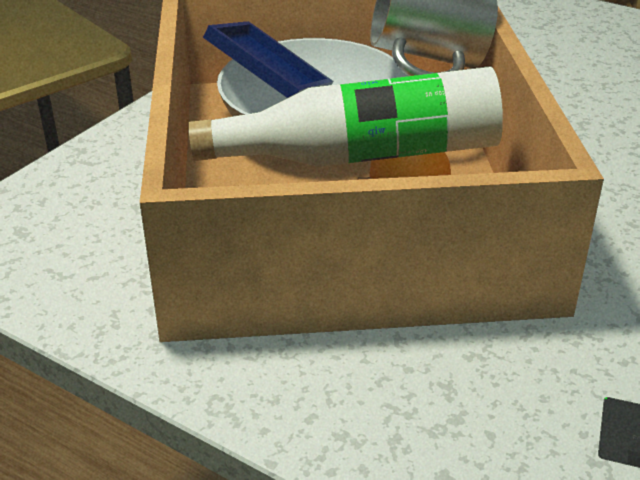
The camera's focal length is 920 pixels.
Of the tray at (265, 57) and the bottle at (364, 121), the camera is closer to the bottle.
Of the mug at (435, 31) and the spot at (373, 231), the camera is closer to the spot at (373, 231).
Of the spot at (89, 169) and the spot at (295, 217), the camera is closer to the spot at (295, 217).
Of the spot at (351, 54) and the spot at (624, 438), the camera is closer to the spot at (624, 438).
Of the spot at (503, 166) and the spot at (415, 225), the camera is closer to the spot at (415, 225).
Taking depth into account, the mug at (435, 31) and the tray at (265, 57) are 17.4 centimetres apart.
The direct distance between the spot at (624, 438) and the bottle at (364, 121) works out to 28.0 centimetres.
